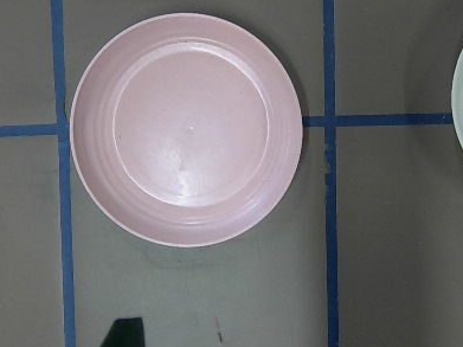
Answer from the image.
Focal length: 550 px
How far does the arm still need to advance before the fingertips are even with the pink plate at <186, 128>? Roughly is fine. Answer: approximately 34 cm
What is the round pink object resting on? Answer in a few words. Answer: A grey surface with blue lines
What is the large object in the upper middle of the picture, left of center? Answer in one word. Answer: Plate
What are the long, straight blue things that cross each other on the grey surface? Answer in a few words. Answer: Strips or lines of blue tape
